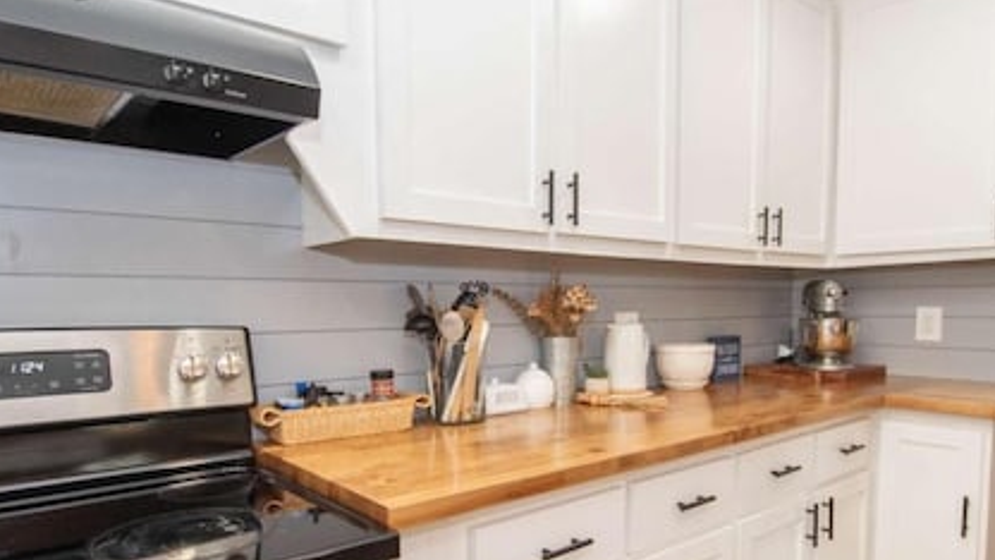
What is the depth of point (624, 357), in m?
1.992
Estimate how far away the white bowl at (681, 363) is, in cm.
219.2
